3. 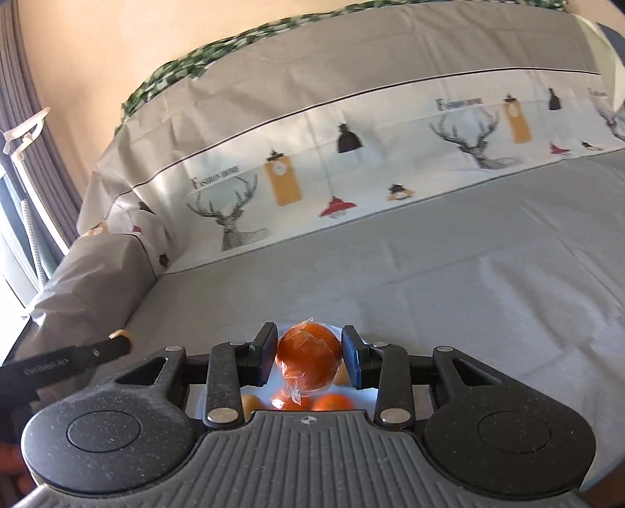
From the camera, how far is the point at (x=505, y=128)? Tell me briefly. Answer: 54.2 centimetres.
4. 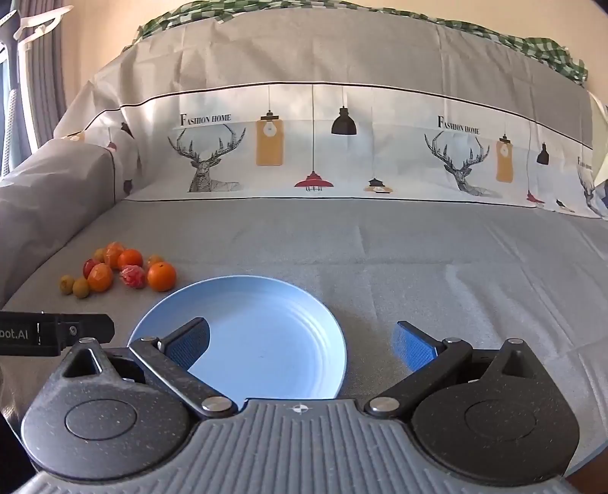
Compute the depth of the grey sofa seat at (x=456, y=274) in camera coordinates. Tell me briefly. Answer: Maybe 35.0 centimetres.
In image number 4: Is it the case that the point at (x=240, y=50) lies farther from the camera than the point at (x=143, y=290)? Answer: yep
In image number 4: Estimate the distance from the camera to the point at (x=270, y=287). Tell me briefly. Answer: 30.5 centimetres from the camera.
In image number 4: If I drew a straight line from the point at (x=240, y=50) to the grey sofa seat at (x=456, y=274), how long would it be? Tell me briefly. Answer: Looks like 63.7 centimetres.
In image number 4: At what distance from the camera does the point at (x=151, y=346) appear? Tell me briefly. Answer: Estimated at 8.2 centimetres.
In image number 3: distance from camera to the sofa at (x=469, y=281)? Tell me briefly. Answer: That's 33.1 centimetres.
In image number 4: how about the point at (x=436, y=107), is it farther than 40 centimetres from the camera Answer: yep
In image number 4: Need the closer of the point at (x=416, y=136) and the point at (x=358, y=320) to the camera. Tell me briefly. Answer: Should be the point at (x=358, y=320).
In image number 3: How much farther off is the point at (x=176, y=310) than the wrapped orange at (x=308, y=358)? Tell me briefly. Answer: The point at (x=176, y=310) is farther by 38.3 centimetres.
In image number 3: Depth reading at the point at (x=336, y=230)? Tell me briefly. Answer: The depth is 55.3 centimetres.
